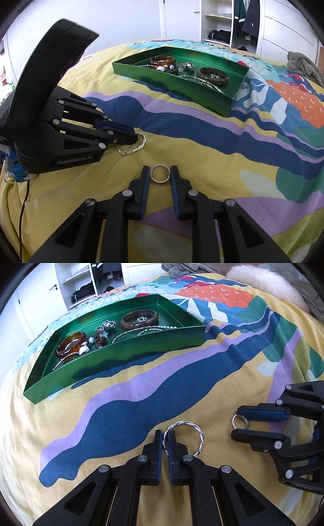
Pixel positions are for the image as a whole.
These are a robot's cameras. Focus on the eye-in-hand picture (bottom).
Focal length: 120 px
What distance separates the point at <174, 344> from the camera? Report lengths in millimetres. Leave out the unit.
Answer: 152
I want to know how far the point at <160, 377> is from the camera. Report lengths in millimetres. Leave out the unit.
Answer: 134
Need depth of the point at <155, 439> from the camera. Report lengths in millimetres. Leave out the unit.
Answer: 100
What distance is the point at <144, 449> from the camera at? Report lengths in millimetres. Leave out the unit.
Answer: 91
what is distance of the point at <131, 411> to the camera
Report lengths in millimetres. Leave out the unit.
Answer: 115
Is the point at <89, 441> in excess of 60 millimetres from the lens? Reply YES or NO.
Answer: YES.
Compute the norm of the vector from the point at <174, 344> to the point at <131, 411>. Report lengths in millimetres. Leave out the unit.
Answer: 102
